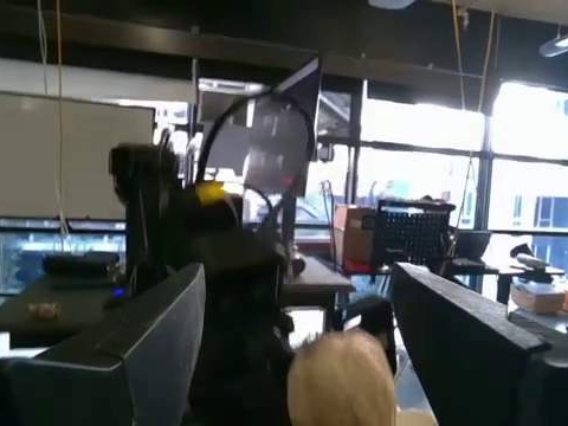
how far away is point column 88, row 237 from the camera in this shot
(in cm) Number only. 281.9
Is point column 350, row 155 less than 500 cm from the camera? yes
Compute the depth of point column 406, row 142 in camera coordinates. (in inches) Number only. 157.4
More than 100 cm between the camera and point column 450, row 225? yes
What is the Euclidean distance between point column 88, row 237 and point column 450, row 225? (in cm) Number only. 252.3
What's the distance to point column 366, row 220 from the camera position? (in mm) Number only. 2275
